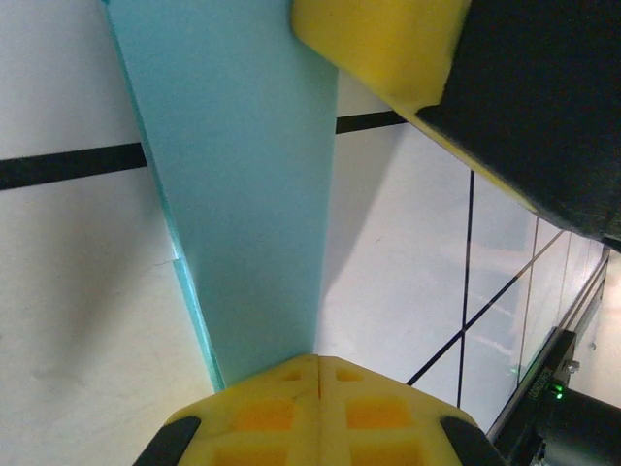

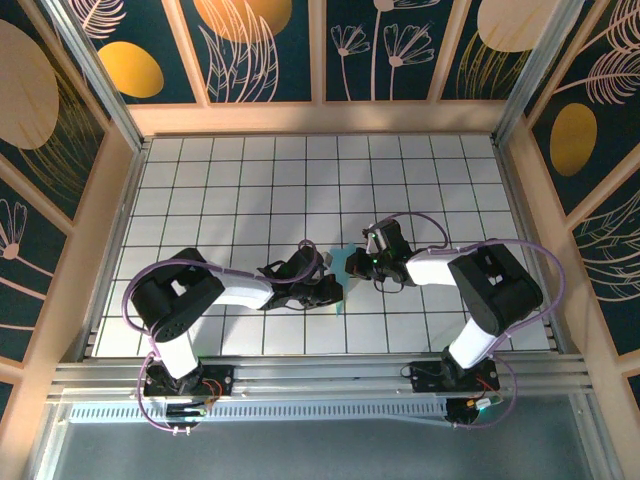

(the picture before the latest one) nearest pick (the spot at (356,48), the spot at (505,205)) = The spot at (356,48)
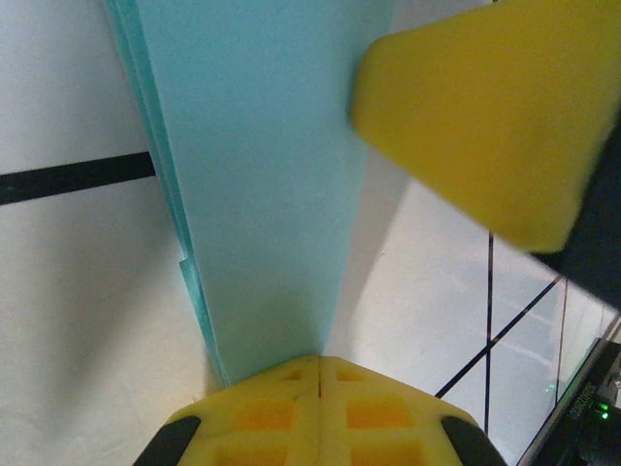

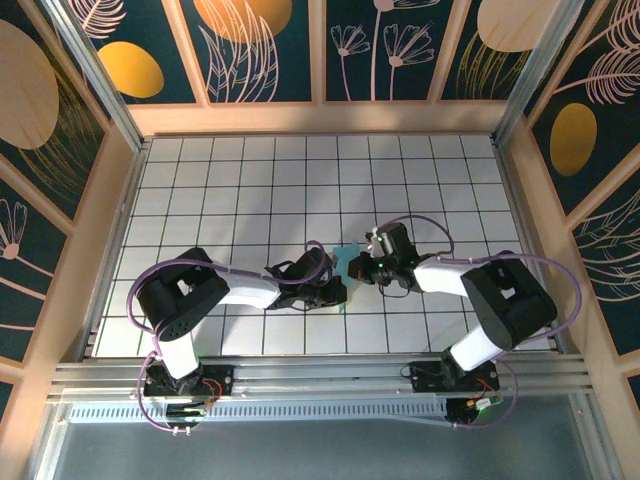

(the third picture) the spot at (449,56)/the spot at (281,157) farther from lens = The spot at (281,157)
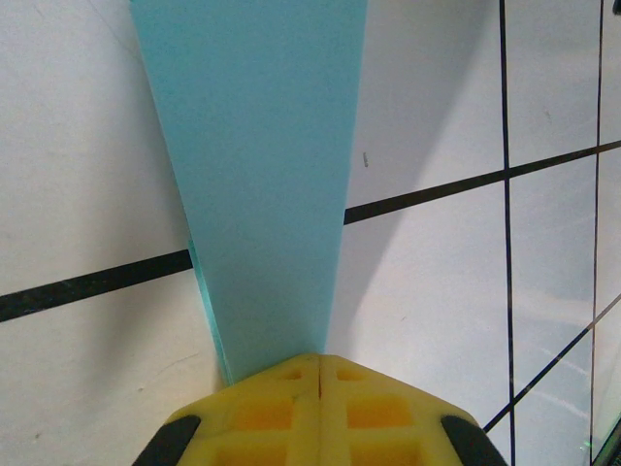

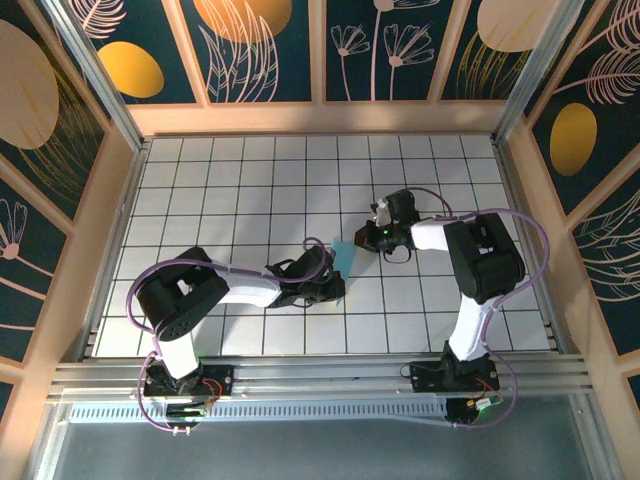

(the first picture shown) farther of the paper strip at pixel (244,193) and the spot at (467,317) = The spot at (467,317)
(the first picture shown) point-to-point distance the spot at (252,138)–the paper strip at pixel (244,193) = 0.01 metres
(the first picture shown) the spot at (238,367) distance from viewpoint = 0.08 metres
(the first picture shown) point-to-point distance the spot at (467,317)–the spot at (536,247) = 0.10 metres
